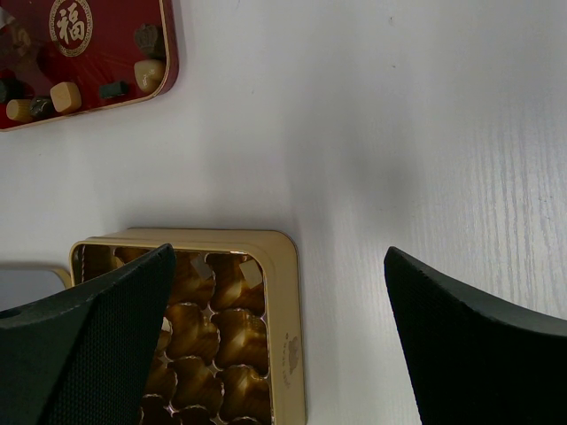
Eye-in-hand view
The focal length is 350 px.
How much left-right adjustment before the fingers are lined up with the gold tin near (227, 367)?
left 0.038 metres
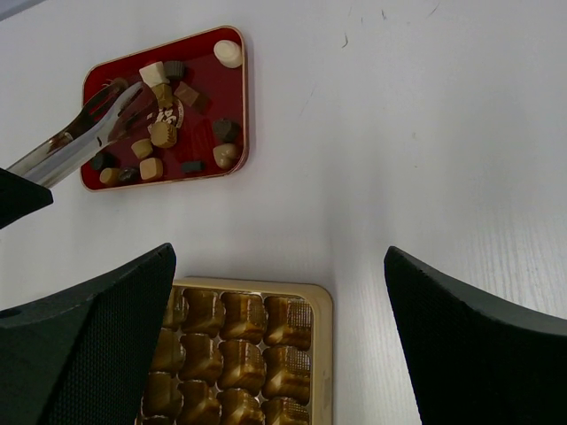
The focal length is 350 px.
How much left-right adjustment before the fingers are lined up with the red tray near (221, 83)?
left 0.070 metres
